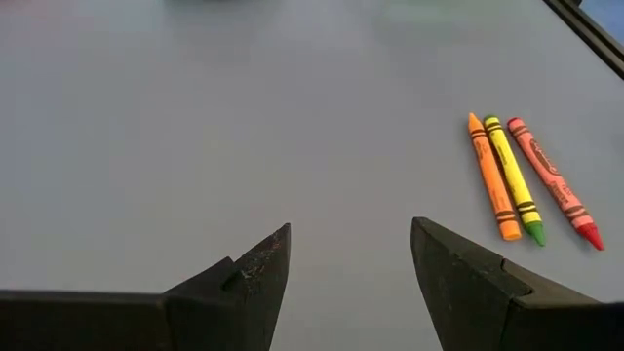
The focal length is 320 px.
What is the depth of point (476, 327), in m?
0.07
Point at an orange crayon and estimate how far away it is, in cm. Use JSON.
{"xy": [499, 198], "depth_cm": 17.3}
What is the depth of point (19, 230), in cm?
18.6
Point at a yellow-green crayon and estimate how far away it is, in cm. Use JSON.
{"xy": [527, 210], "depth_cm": 16.8}
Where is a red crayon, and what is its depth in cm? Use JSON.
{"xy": [577, 214], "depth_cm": 16.5}
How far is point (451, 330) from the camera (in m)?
0.08
